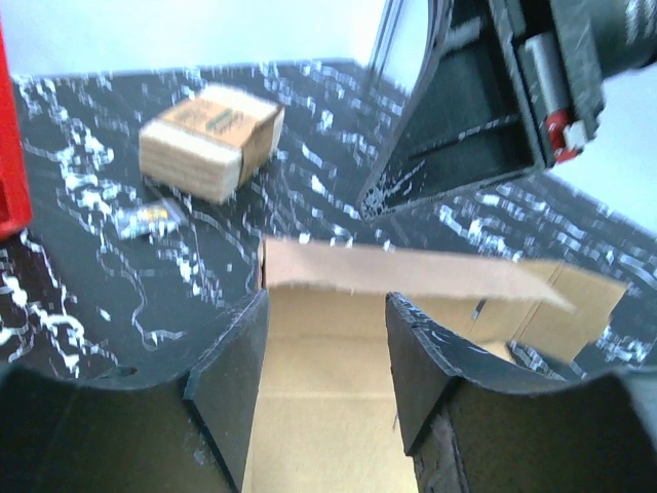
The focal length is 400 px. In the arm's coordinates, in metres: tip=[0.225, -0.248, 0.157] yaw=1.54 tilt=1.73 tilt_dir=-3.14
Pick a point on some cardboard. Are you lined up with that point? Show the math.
Cardboard: pixel (319, 412)
Where the gripper would land if lowered straight down: (275, 460)
Gap right in the image ≈ 0.026 m
Gap up in the image ≈ 0.034 m
Image right, in the arm's axes = (cos(yaw), sin(yaw)) = (cos(1.54), sin(1.54)) = (0.031, 1.000)
Image up, in the arm's axes = (-sin(yaw), cos(yaw)) = (-1.000, 0.031)
Move = gap right × image right + gap up × image up = 0.026 × (0.031, 1.000) + 0.034 × (-1.000, 0.031) = (-0.033, 0.027) m
New position = tip + move = (0.225, -0.248) + (-0.033, 0.027) = (0.192, -0.221) m
Length of the move = √((-0.033)² + 0.027²) = 0.043 m
Lined up (within 0.02 m)? 0.043 ≥ 0.02, so no
